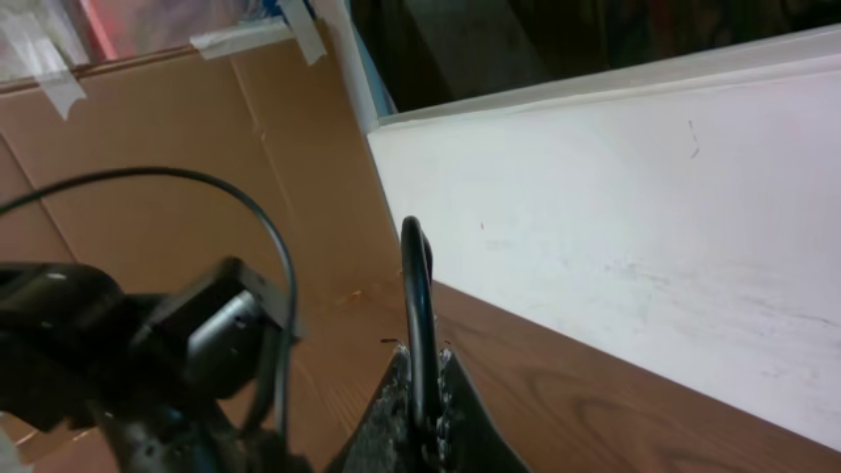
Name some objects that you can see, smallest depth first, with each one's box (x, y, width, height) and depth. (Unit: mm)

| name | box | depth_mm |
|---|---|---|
| clear tape strip | [0, 13, 87, 107] | 696 |
| clear tape strip | [191, 18, 103, 41] | 819 |
| brown cardboard sheet | [0, 41, 398, 269] | 892 |

